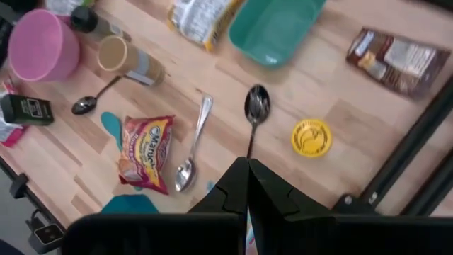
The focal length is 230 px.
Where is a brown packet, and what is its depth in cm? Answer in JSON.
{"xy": [396, 52], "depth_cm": 34.0}
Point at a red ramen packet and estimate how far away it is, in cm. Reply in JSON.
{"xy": [144, 150], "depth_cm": 40.9}
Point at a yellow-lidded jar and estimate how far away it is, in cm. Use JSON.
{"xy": [311, 137], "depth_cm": 27.7}
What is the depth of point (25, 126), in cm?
55.5
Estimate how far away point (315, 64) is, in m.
0.38
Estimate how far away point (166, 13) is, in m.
0.47
